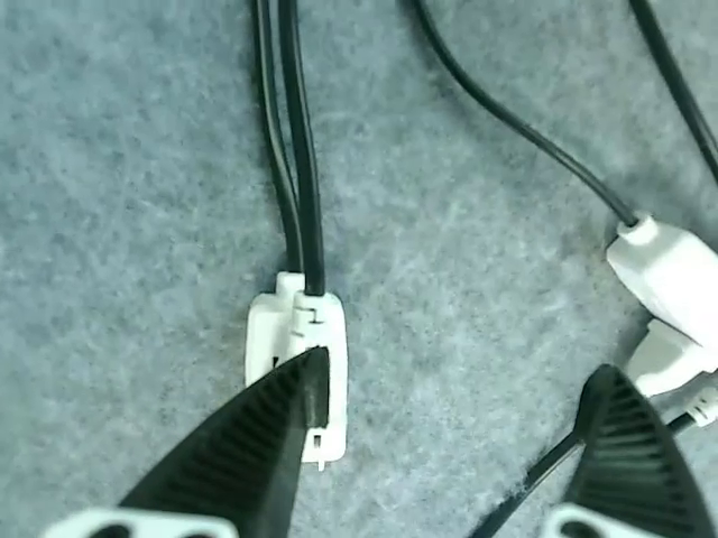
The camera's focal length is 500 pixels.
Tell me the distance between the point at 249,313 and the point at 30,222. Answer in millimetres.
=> Straight line: 65 mm.
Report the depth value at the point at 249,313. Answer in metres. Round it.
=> It's about 0.15 m away.
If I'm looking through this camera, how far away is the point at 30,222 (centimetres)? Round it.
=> Depth: 14 cm.
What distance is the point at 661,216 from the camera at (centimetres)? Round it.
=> The depth is 17 cm.
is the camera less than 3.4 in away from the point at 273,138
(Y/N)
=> N.
